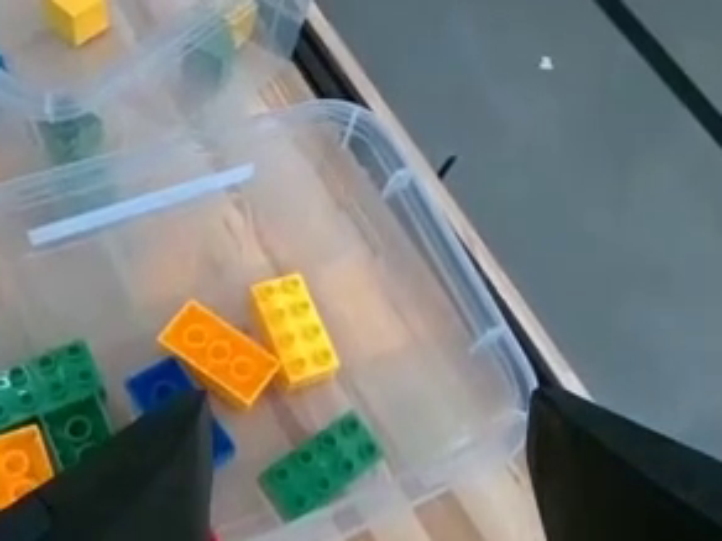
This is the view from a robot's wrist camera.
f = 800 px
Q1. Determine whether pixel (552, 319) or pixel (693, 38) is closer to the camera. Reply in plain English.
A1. Pixel (552, 319) is nearer the lens.

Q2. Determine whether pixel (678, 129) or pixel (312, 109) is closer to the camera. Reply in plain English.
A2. Pixel (312, 109) is nearer the lens.

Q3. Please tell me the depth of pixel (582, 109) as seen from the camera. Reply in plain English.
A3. I'd estimate 184 cm.

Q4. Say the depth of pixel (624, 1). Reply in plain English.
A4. I'd estimate 205 cm.

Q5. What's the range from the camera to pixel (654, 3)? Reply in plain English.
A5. Approximately 207 cm.

